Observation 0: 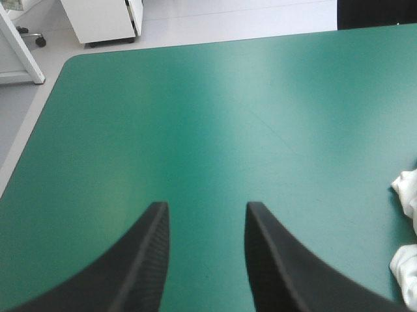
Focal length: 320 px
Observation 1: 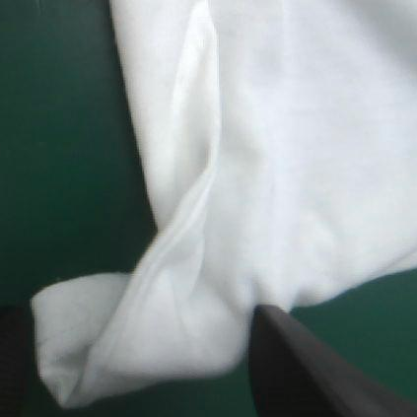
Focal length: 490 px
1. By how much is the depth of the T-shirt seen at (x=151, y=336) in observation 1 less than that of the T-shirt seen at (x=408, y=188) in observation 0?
298 millimetres
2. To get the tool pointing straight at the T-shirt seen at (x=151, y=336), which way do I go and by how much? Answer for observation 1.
right by 1 millimetre, up by 4 millimetres
